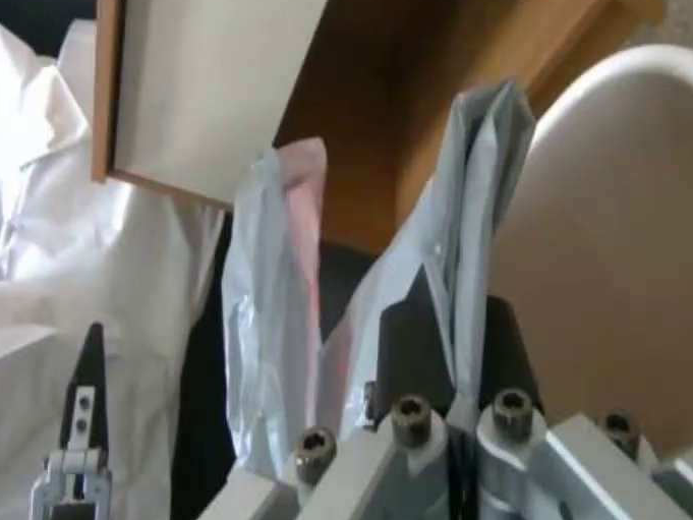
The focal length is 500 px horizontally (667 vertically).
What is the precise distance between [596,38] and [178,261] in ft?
1.678

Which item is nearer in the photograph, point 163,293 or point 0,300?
point 0,300

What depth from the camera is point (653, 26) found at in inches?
16.94

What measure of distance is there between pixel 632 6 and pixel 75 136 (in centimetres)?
64.0

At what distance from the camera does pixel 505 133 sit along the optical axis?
0.382 feet

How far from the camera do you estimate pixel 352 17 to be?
791 millimetres

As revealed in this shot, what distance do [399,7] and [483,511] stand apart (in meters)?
0.771

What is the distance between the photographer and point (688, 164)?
147 mm

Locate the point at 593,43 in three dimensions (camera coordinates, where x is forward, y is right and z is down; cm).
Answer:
(46.0, 24.5, -16.2)

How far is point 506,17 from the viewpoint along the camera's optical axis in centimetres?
53.0

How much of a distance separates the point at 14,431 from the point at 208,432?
18.4cm

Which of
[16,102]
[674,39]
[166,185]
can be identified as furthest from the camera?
[16,102]

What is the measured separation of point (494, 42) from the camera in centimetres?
54.7

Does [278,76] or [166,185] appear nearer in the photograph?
[278,76]

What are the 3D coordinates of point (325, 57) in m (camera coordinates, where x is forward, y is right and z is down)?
(0.781, -0.032, -0.241)

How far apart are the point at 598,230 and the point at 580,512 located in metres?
0.135

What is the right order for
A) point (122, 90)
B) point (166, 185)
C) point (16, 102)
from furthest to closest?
point (16, 102)
point (166, 185)
point (122, 90)

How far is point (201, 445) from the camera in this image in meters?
0.573

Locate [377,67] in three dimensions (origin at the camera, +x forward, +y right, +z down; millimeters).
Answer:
(820, 52, -242)

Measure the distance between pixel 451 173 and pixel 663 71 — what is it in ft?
0.187

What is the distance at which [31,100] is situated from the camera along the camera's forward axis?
2.144 feet

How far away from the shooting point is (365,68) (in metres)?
0.809

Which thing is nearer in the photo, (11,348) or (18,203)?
(11,348)
